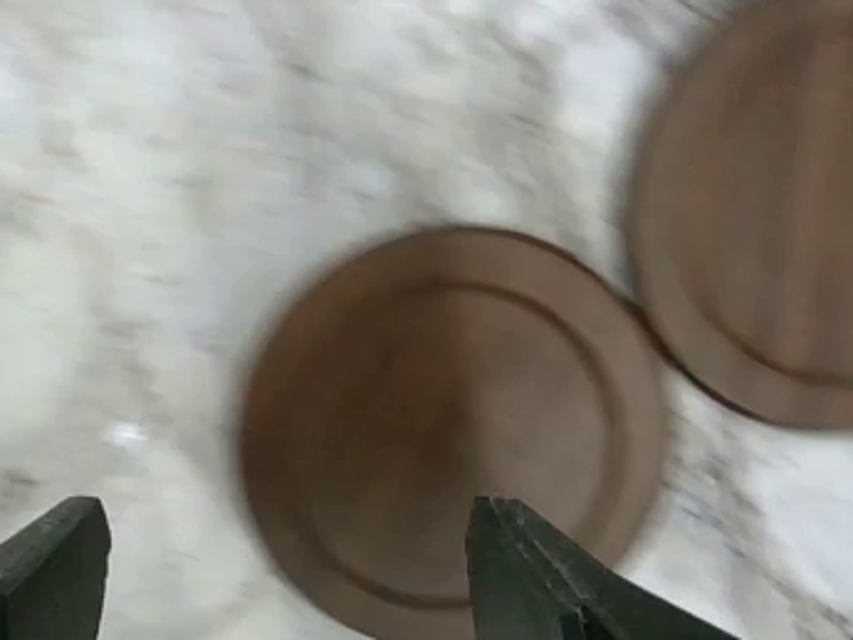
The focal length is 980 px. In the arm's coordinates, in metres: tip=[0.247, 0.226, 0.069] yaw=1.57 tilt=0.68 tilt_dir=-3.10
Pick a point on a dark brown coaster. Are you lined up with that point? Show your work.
Dark brown coaster: at (461, 364)
Going straight down, the gripper lands at: (302, 431)
Offset right in the picture ~ 0.032 m
Offset up in the picture ~ 0.014 m
Picture right, in the arm's axes = (cos(yaw), sin(yaw)) = (cos(1.57), sin(1.57)) = (0.001, 1.000)
Picture up, in the arm's axes = (-sin(yaw), cos(yaw)) = (-1.000, 0.001)
Move = offset right * picture right + offset up * picture up = 0.032 * (0.001, 1.000) + 0.014 * (-1.000, 0.001) = (-0.014, 0.032) m
New position = tip + move = (0.247, 0.226) + (-0.014, 0.032) = (0.233, 0.258) m
Length of the move = sqrt((-0.014)**2 + 0.032**2) = 0.035 m
Lined up (within 0.02 m)? 0.035 >= 0.02, so no
